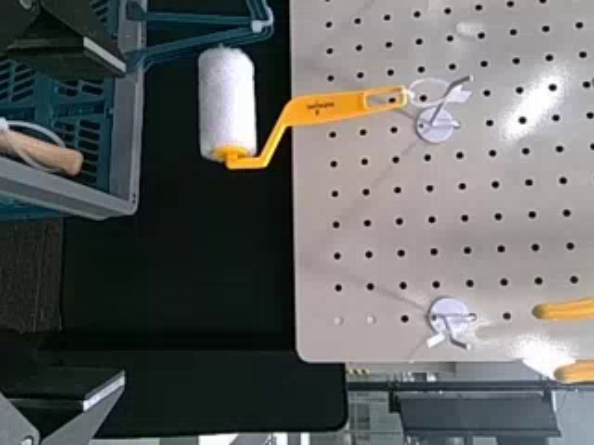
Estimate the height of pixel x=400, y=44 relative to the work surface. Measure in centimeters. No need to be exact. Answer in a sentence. It's 2 cm up.
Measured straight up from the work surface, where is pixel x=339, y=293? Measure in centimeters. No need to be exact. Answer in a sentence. It's 2 cm up.
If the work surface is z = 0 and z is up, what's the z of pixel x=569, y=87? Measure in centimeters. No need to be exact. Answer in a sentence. Its height is 2 cm.
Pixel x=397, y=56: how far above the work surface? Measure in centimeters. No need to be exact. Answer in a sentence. It's 2 cm up.
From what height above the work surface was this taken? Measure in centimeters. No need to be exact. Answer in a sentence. It's 39 cm up.
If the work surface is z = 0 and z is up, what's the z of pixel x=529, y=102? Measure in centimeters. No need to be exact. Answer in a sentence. Its height is 2 cm.
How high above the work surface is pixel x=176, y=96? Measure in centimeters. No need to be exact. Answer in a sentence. It's 0 cm up.
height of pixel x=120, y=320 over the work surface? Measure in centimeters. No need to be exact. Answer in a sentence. It's 0 cm up.
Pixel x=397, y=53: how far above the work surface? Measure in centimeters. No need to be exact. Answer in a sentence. Its height is 2 cm.
